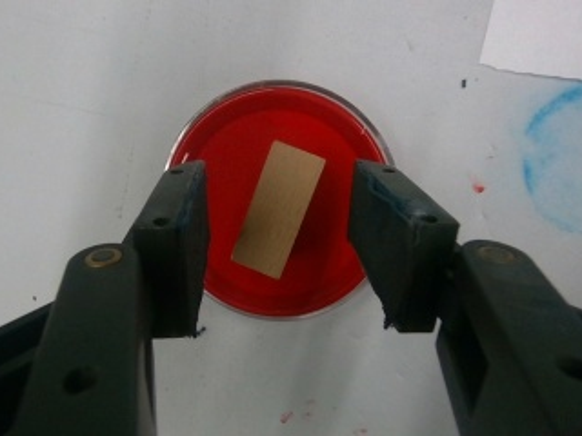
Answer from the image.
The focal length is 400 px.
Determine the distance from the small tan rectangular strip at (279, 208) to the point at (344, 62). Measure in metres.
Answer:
about 0.062 m
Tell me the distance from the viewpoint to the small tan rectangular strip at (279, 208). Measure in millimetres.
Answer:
about 107 mm
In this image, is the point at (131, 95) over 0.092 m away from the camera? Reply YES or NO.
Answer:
YES
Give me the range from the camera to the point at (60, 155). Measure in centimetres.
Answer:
about 15.0 cm
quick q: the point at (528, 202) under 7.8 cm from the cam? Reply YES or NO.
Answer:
NO
